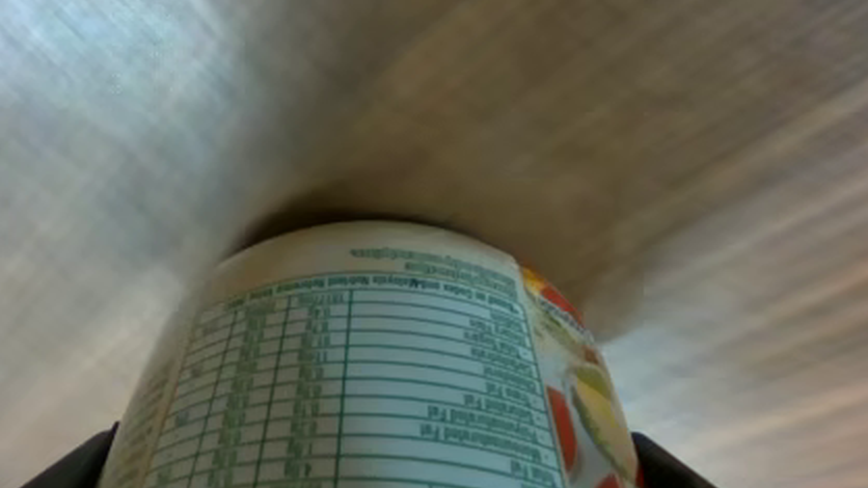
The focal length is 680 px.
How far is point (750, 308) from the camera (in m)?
0.09
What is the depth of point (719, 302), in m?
0.09
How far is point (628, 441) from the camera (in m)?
0.08
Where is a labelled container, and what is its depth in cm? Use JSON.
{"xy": [374, 439], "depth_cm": 6.1}
